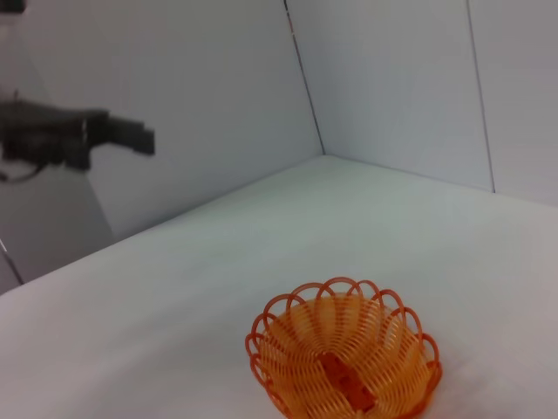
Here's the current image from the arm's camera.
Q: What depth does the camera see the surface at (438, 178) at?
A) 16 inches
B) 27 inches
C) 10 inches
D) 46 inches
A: B
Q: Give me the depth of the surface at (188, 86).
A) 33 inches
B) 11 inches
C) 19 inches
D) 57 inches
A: A
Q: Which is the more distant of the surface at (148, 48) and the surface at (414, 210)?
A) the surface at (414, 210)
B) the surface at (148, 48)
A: B
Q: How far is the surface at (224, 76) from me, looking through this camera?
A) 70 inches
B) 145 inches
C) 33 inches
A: C
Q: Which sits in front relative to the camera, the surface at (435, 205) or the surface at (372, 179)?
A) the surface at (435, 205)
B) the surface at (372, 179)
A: A
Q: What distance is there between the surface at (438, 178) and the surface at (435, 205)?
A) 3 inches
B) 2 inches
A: A
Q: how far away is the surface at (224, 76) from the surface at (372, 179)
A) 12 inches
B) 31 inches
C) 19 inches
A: A
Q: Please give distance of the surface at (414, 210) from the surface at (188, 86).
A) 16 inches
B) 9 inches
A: A
